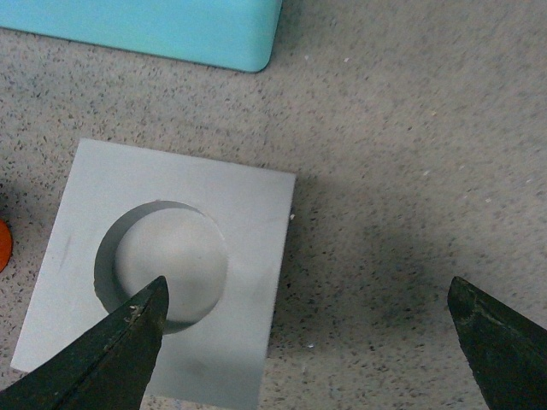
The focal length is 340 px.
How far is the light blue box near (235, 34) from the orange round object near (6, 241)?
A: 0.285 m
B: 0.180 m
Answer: B
